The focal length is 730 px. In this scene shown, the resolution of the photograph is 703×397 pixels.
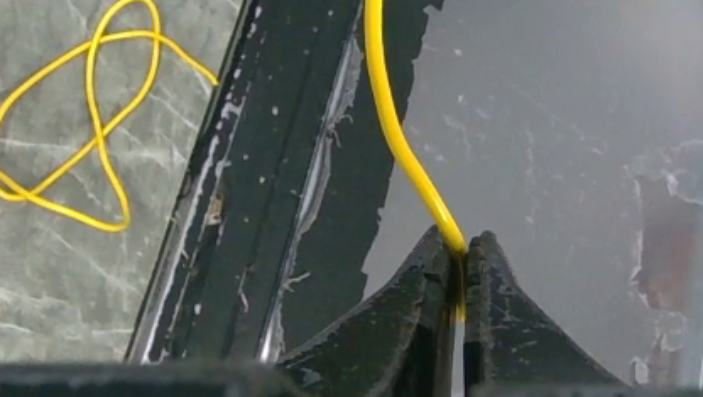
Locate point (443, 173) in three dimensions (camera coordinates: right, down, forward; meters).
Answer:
(0.064, -0.017, 0.499)

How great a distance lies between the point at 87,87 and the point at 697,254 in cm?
53.6

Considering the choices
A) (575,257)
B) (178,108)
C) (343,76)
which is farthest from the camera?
(575,257)

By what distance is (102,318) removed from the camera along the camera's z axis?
0.393m

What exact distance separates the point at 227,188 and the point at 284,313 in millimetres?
78

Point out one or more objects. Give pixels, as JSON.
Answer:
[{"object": "yellow cable", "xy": [376, 44]}]

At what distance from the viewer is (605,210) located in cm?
58.5

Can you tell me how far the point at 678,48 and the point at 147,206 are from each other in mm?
503

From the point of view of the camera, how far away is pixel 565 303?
0.557 m

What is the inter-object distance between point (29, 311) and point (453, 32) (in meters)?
0.306

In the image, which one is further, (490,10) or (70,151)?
(490,10)

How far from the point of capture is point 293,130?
448 mm

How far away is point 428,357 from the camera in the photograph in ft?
0.291

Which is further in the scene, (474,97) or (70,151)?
(474,97)

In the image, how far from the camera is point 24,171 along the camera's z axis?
377 mm

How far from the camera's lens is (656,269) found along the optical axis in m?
0.619

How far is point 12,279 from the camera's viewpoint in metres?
0.375

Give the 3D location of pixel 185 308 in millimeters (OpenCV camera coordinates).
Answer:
(-85, 57, 413)
